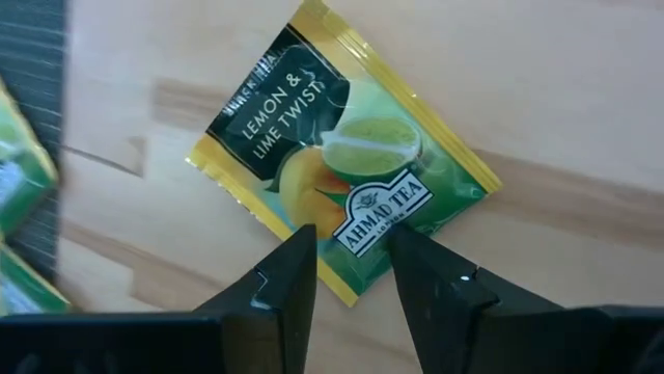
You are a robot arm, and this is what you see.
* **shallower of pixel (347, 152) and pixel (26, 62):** pixel (347, 152)
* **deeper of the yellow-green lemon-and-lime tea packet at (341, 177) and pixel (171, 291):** pixel (171, 291)
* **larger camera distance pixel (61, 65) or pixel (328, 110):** pixel (61, 65)
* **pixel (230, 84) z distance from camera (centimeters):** 12
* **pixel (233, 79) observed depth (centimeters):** 12
